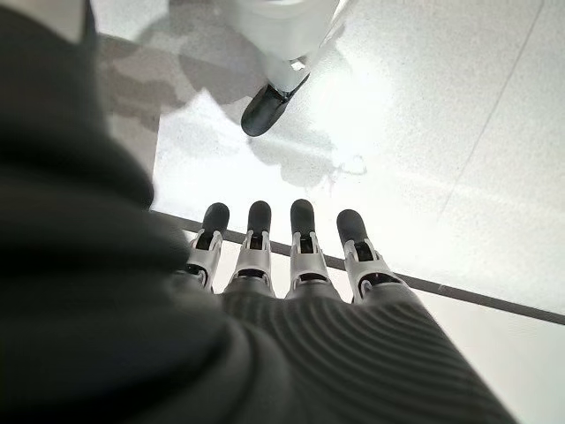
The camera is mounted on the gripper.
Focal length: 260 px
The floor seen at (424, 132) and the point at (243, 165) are 0.392 m apart.
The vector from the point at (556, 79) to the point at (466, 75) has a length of 0.185 m.
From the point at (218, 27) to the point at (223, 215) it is 0.527 m.
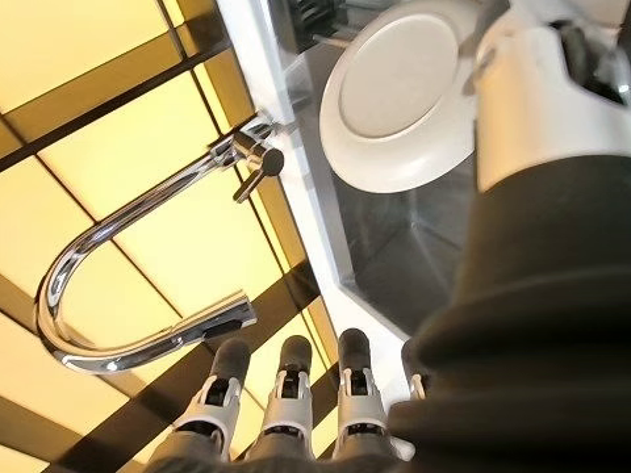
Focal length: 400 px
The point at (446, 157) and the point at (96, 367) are 0.365 m apart.
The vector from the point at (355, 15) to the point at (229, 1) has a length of 0.173 m.
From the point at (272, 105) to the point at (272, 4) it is 0.138 m.
